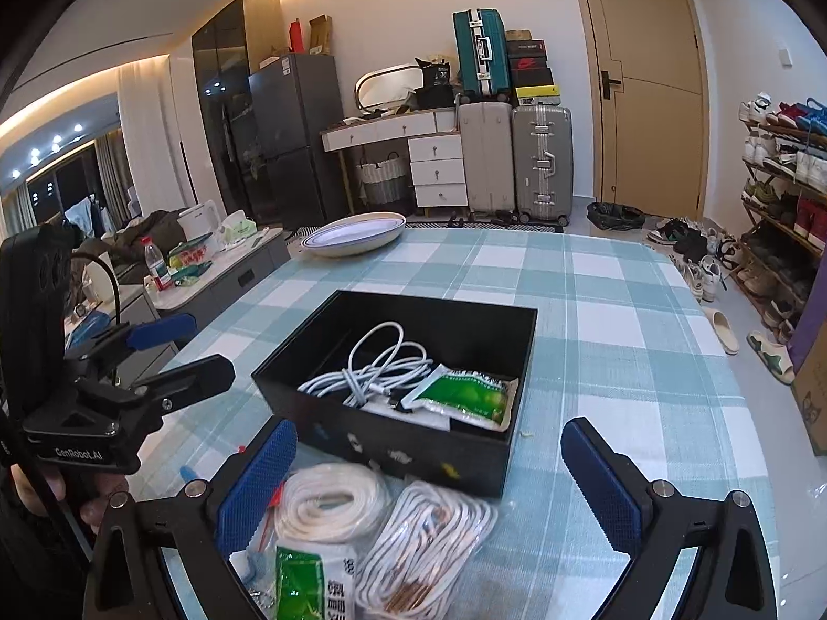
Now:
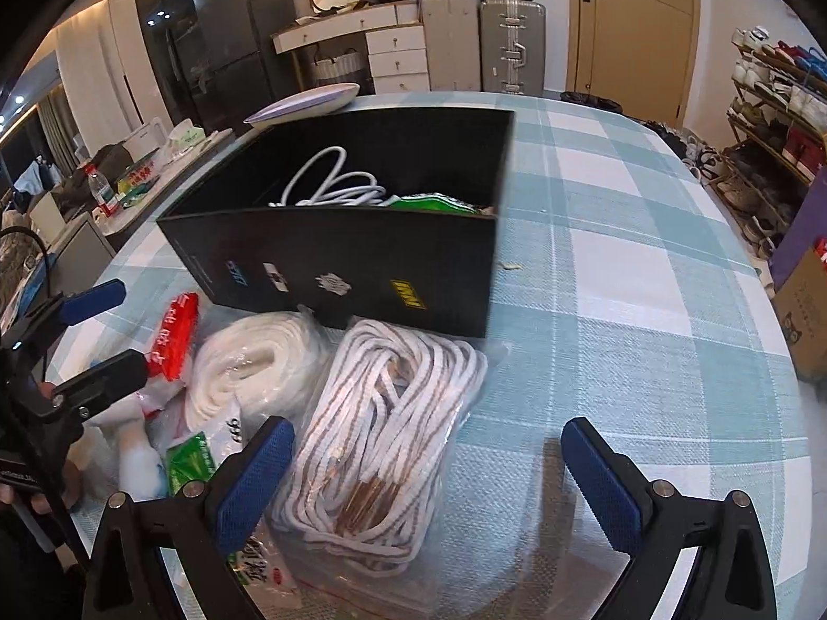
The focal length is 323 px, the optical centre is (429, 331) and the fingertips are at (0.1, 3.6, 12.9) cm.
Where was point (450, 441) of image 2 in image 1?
[467, 561]
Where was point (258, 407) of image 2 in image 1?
[343, 533]
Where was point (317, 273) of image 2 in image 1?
[388, 448]
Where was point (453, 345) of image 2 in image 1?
[476, 503]
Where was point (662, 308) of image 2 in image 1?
[645, 459]
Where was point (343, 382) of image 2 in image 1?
[401, 522]
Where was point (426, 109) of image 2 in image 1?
[465, 303]
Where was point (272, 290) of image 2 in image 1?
[349, 448]
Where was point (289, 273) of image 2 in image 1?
[365, 441]
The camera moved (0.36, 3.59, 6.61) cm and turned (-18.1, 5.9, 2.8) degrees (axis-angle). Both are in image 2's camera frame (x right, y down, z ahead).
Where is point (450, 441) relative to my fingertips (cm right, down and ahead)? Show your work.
Same point in image 1: (467, 561)
Lens distortion: too large to triangulate
Estimated depth: about 12.3 cm
Right of the camera: about 0.8 cm
Down from the camera: about 4.4 cm
From the fingertips = (right, down, depth) - fingertips = (0.8, 4.4, 12.3) - (0.1, 3.6, 12.9) = (0.7, 0.8, -0.6) cm
Between the fingers? yes
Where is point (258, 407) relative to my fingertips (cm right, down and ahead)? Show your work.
Same point in image 1: (343, 533)
Lens distortion: significant, but it mostly cancels in the depth
With the camera's turn undone = (343, 533) rotated by (18.1, -5.9, -2.8) degrees = (327, 419)
Disparity in x = 327 - 258 = 69 px
Pixels from centre = 327 - 429 = -102 px
Depth = (focal length * move right - pixels from centre * move ahead) / disparity = (323 * 0.36 - (-102) * 6.61) / 69 = (116.28 - (-674.22)) / 69 = 790.5 / 69 = 11.5 cm
Right of the camera: about -7.0 cm
Down from the camera: about 3.1 cm
From the fingertips = (right, down, depth) - fingertips = (-7.0, 3.1, 11.5) - (0.1, 3.6, 12.9) = (-7.1, -0.5, -1.4) cm
Between the fingers? no
